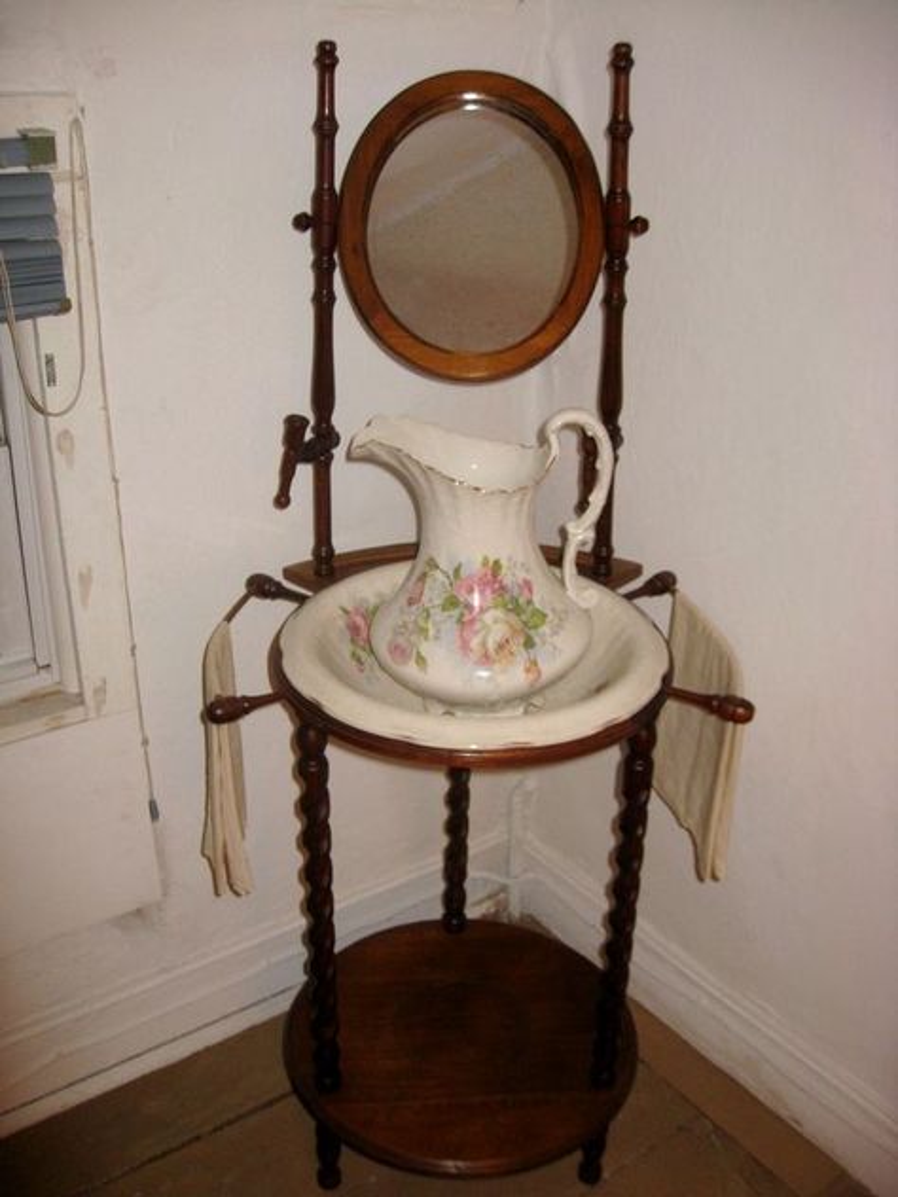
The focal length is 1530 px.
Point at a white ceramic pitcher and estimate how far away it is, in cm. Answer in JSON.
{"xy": [482, 567], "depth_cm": 149.8}
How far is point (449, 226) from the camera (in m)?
1.628
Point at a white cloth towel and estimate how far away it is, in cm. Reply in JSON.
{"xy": [700, 739], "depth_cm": 170.7}
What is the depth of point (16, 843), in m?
1.682
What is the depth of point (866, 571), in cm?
158.6
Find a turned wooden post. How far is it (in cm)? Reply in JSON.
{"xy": [614, 300], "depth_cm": 169.5}
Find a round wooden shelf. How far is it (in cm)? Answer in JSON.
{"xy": [463, 1052], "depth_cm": 177.6}
